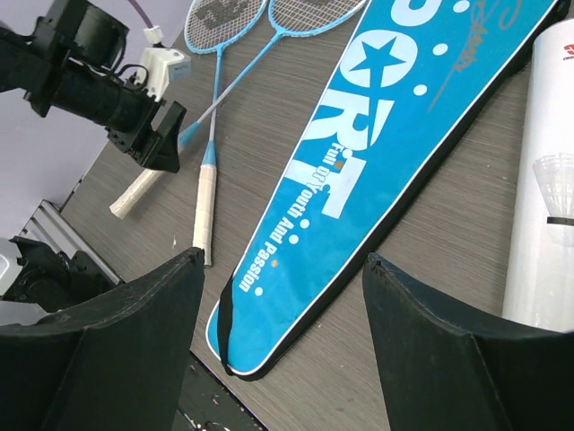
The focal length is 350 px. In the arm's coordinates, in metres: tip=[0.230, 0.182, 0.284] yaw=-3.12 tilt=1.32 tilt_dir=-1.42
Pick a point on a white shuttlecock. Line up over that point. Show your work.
White shuttlecock: pixel (552, 170)
Where the gripper would land: (391, 322)
Error right in the image ~ 0.159 m
Error up in the image ~ 0.116 m
Image right, in the arm's axes = (cos(yaw), sin(yaw)) = (cos(-3.12), sin(-3.12)) = (-1.000, -0.022)
Image up, in the arm's axes = (-sin(yaw), cos(yaw)) = (0.022, -1.000)
Move = error right * image right + error up * image up = 0.159 * (-1.000, -0.022) + 0.116 * (0.022, -1.000) = (-0.156, -0.119) m
Target = tip + move = (0.230, 0.182) + (-0.156, -0.119) = (0.074, 0.063) m
Distance to move = sqrt((-0.156)**2 + (-0.119)**2) = 0.196 m
Lined up to begin with (within 0.02 m)? 0.196 >= 0.02, so no
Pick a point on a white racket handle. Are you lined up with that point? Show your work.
White racket handle: pixel (208, 172)
Where the gripper would land: (391, 322)
Error right in the image ~ -0.246 m
Error up in the image ~ 0.229 m
Image right, in the arm's axes = (cos(yaw), sin(yaw)) = (cos(-3.12), sin(-3.12)) = (-1.000, -0.022)
Image up, in the arm's axes = (-sin(yaw), cos(yaw)) = (0.022, -1.000)
Move = error right * image right + error up * image up = -0.246 * (-1.000, -0.022) + 0.229 * (0.022, -1.000) = (0.251, -0.224) m
Target = tip + move = (0.230, 0.182) + (0.251, -0.224) = (0.481, -0.042) m
Distance to move = sqrt(0.251**2 + (-0.224)**2) = 0.336 m
Lined up (within 0.02 m)? 0.336 >= 0.02, so no
